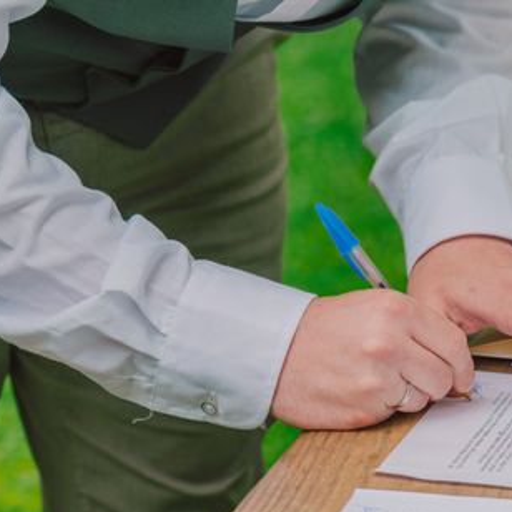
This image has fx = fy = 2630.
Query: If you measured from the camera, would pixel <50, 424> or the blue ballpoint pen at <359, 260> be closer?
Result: The blue ballpoint pen at <359, 260>.
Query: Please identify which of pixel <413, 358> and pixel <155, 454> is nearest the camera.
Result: Pixel <413, 358> is the nearer one.
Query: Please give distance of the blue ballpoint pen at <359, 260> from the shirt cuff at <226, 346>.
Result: That's roughly 0.15m.
